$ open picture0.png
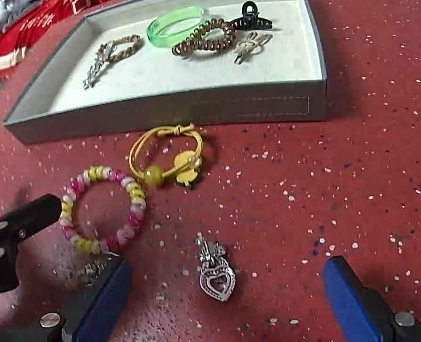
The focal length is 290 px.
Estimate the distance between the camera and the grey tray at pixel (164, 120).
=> 20.7cm
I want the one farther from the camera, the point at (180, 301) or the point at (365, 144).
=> the point at (365, 144)
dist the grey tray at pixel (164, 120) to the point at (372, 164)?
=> 14.6cm
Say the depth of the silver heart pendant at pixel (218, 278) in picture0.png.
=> 14.2cm
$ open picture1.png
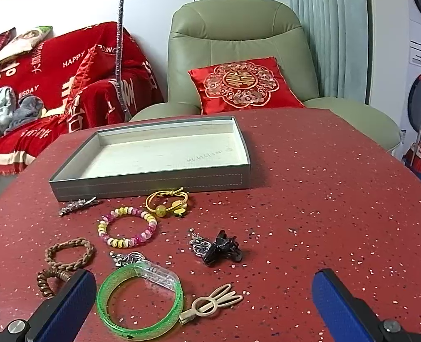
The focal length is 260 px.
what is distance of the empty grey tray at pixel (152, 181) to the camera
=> 32.6cm
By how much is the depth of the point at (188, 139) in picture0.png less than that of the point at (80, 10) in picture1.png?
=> 124.4cm
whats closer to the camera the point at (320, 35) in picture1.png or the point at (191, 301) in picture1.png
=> the point at (191, 301) in picture1.png
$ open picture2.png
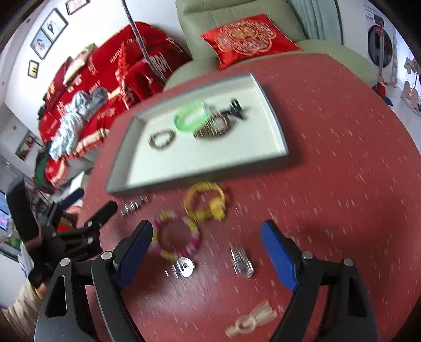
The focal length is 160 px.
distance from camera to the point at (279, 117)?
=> 22.4cm
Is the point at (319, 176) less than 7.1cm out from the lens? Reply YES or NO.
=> NO
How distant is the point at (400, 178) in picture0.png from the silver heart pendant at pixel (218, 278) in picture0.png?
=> 12.4cm
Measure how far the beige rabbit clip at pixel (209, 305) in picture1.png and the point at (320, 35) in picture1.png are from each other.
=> 146.4cm
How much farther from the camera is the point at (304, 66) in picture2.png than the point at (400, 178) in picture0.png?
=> 12.0cm
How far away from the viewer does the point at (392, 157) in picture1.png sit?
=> 39.9cm
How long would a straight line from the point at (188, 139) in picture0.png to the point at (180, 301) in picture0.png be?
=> 11.1cm
